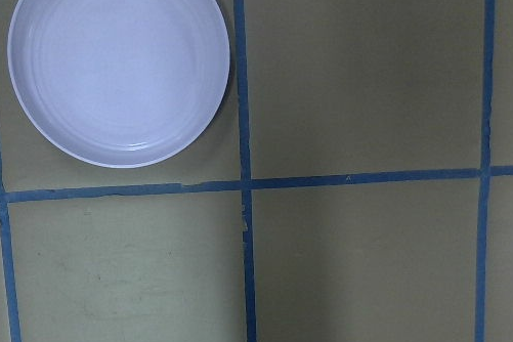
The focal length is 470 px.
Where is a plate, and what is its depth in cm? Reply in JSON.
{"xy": [118, 61], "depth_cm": 44.7}
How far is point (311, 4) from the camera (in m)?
0.45
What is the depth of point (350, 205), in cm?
47.7
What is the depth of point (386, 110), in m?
0.47
